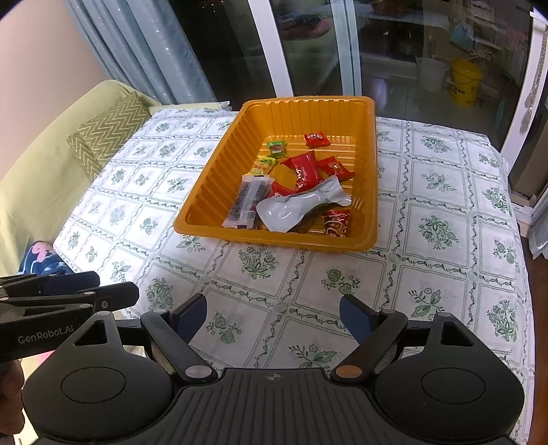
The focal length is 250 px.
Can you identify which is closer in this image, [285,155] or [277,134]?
[285,155]

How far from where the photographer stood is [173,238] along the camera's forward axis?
14.11 inches

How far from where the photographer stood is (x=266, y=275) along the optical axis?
11.60 inches

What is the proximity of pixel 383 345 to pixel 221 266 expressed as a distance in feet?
0.878

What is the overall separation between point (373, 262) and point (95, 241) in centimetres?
46.9

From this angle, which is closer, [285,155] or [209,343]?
[209,343]

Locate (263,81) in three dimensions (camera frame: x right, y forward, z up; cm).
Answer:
(-5.3, 133.6, 93.1)

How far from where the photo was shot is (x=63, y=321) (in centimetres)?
10.1

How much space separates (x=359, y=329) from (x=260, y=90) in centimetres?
160.4

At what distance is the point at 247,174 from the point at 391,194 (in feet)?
0.674

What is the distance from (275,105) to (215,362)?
38.9 cm

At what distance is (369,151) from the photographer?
10.85 inches

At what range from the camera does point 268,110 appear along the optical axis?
1.320 ft

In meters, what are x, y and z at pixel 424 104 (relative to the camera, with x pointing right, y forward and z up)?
(1.194, 1.559, 1.035)

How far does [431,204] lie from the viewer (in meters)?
0.288

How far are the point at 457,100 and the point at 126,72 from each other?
7.963 feet

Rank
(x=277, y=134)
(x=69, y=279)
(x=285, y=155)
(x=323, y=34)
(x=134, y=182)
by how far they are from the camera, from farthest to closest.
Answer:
(x=323, y=34)
(x=134, y=182)
(x=277, y=134)
(x=285, y=155)
(x=69, y=279)

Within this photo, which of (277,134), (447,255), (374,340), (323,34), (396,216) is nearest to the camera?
(374,340)

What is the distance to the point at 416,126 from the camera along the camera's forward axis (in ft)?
1.248

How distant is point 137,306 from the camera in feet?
1.005

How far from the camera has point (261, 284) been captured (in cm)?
29.0

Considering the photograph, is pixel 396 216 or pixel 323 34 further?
pixel 323 34

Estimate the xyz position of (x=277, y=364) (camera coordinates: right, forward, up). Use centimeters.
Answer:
(0.6, 23.8, -12.9)
